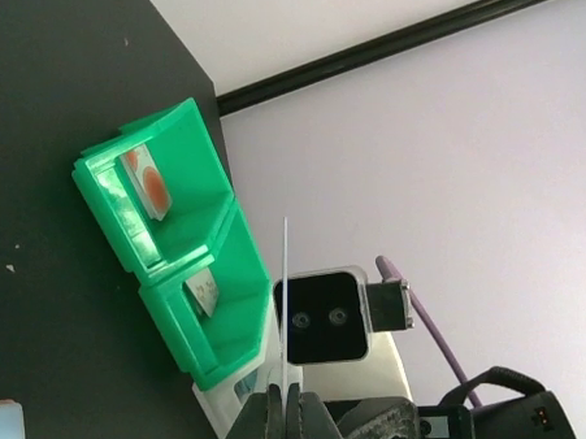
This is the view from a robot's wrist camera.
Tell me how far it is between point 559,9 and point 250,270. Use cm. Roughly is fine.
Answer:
That's roughly 71 cm.
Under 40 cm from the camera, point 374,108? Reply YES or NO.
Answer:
NO
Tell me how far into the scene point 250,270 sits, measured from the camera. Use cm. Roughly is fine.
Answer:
It's 61 cm away.
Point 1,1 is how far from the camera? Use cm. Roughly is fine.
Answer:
Looks like 40 cm.
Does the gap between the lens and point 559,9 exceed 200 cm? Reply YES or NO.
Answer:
NO
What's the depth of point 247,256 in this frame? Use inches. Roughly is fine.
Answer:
It's 24 in away.
